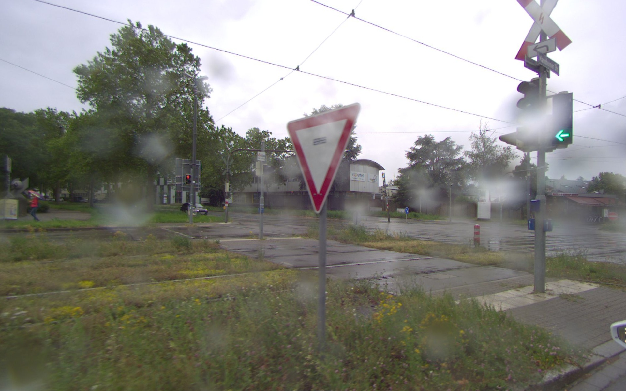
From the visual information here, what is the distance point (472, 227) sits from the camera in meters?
11.6

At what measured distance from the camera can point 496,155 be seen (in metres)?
47.0

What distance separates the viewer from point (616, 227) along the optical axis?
23707 mm

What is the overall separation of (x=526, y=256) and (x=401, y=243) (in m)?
3.78

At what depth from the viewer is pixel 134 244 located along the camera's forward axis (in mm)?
9033

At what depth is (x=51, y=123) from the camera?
59423mm

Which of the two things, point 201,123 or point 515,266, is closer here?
point 515,266

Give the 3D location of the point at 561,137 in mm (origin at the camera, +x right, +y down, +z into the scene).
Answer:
(4057, -948, 5280)

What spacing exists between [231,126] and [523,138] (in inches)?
2568

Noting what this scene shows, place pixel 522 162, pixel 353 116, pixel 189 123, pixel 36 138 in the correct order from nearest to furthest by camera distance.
pixel 353 116
pixel 189 123
pixel 522 162
pixel 36 138

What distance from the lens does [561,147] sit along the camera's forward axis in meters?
5.37

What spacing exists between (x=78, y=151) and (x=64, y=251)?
31594mm

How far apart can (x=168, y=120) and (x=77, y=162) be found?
38.4 ft

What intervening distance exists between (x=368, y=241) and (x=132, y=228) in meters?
11.6

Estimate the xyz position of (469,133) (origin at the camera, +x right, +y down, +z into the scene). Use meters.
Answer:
(22.59, -9.10, 47.20)

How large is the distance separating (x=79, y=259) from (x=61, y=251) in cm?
134

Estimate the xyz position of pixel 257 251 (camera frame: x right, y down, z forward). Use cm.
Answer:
(-136, 122, 755)

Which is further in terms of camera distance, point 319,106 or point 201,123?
point 201,123

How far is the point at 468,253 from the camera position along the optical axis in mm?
9455

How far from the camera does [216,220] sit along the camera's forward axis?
23479 mm

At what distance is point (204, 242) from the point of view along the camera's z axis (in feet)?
32.6

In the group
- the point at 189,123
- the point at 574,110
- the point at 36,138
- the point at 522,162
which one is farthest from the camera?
the point at 36,138
